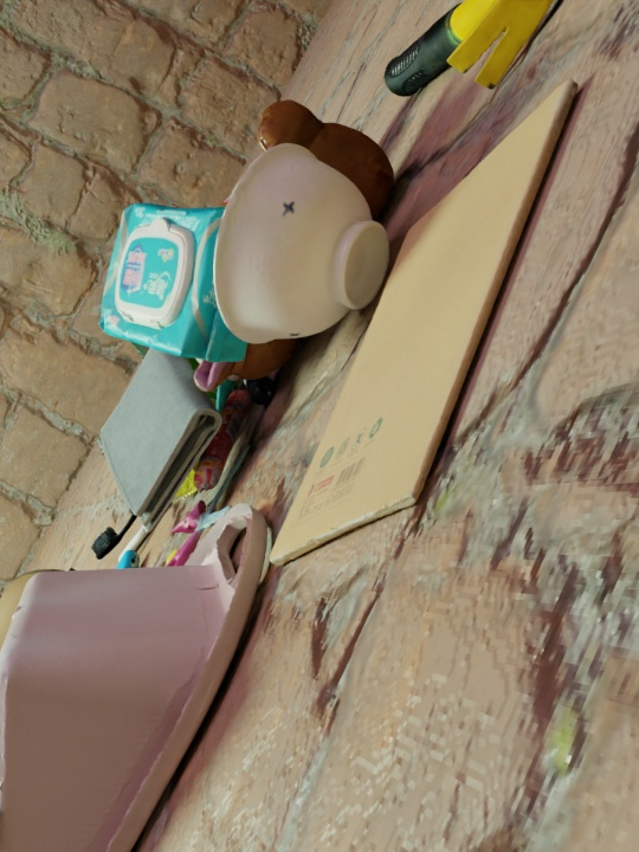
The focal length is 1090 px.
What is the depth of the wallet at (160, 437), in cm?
78.8
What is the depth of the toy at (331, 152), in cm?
74.6
